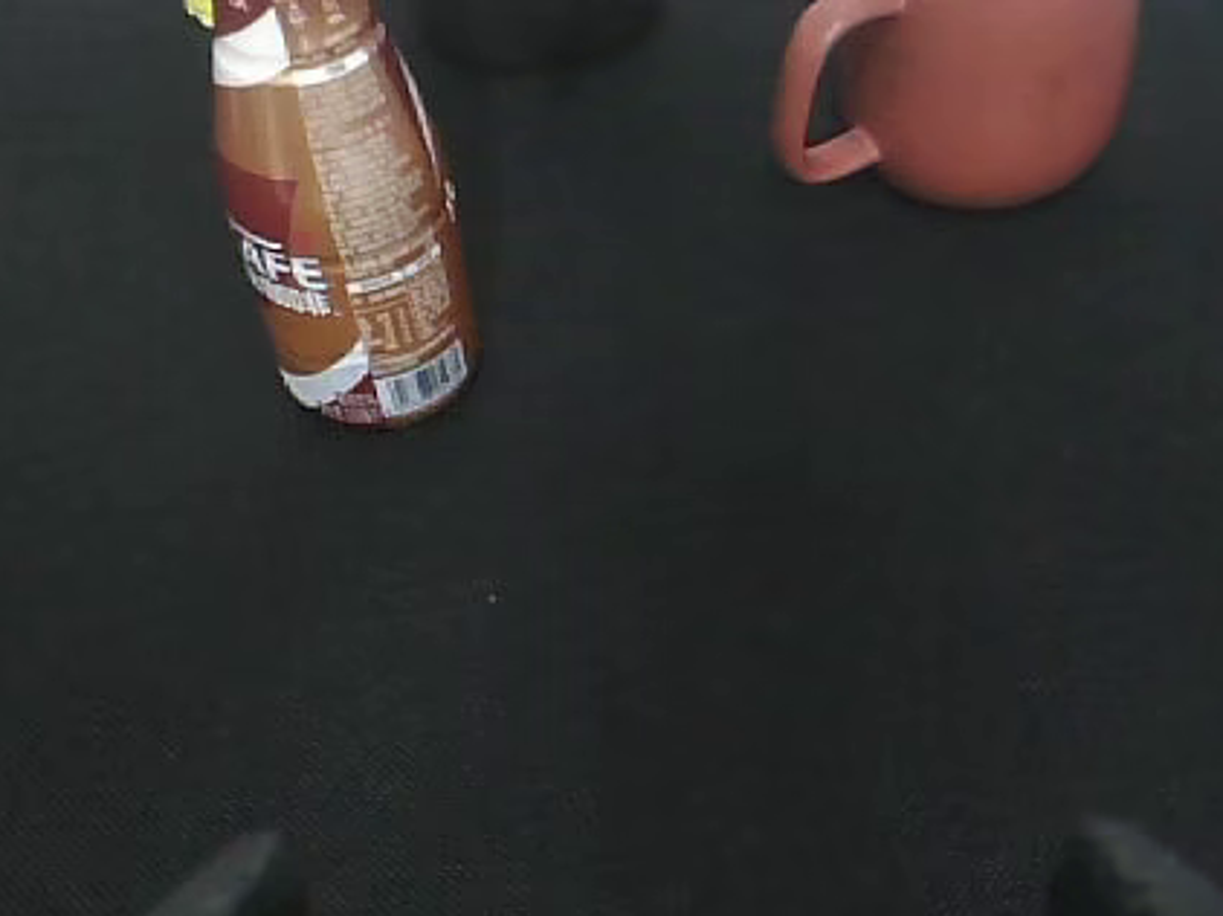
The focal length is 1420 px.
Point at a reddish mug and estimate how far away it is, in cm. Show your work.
Location: (969, 97)
Endpoints: (775, 104), (1123, 104)
Size in pixels = 1123 - 775 = 348 px
Physical size ≈ 8.4 cm
Distance from the camera = focal length × physical size / size in pixels = 1420 × 8.4 / 348 = 34.3 cm
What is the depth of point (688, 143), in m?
0.384
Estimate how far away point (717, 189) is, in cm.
37.1
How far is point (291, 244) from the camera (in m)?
0.280
